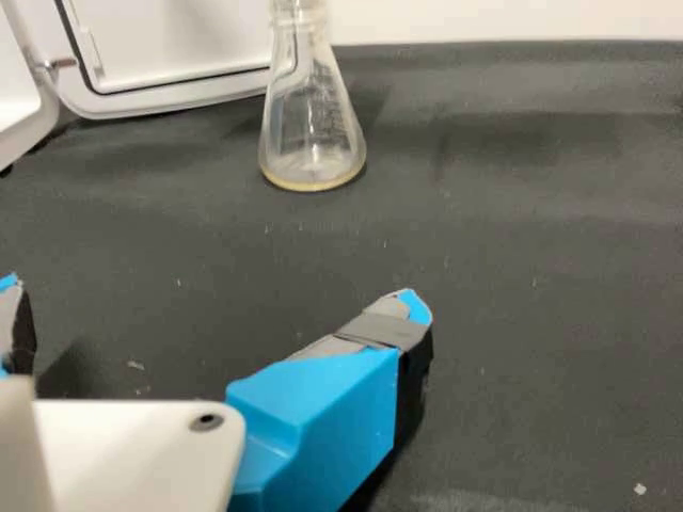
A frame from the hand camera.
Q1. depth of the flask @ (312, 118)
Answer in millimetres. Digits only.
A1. 308

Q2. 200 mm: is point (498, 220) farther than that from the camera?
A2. yes

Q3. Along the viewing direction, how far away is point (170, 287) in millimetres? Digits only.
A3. 253

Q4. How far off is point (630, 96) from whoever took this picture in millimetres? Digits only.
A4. 448

